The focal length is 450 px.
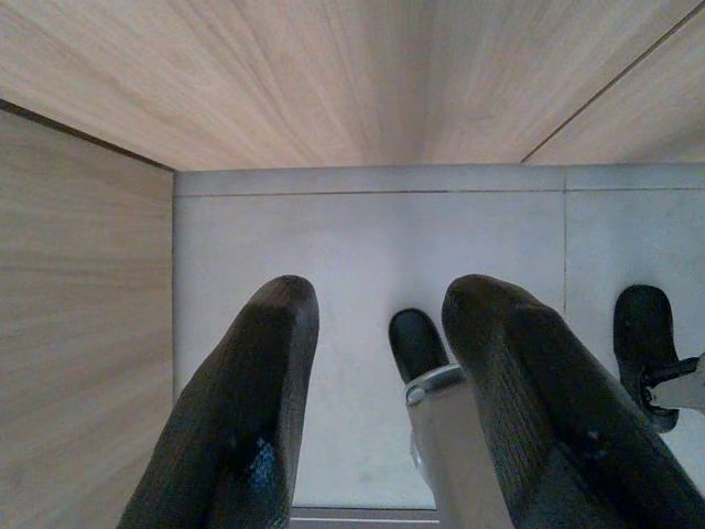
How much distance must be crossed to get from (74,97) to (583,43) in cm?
37.5

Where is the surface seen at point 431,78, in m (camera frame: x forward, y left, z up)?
(0.321, -0.054, 0.134)

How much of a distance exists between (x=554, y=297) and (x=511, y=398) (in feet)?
2.07

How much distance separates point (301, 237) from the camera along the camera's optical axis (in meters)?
0.67

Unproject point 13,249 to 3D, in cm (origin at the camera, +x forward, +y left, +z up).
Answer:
(39.6, 30.4, 1.4)

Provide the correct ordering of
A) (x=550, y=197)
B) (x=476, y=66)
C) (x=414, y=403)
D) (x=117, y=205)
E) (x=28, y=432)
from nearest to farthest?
(x=476, y=66) < (x=414, y=403) < (x=28, y=432) < (x=117, y=205) < (x=550, y=197)

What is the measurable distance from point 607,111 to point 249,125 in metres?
0.33

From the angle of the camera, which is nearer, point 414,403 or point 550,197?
point 414,403

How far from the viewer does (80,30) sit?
256 mm

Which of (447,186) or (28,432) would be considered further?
(447,186)

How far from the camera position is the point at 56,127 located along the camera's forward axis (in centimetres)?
43.9

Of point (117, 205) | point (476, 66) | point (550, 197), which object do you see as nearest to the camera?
point (476, 66)

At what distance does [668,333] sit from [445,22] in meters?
0.57

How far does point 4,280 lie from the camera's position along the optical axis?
38.8 centimetres

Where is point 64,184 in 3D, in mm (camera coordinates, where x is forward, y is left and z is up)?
(452, 296, 82)

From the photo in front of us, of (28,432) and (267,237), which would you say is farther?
(267,237)

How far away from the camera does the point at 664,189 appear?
616 mm

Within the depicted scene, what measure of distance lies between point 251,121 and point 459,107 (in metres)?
0.19

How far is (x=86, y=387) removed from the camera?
1.605 ft

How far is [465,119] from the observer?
1.362ft

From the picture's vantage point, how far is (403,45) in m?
0.27

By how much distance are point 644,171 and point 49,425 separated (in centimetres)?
78.2

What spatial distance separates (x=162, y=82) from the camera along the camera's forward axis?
32.8 centimetres
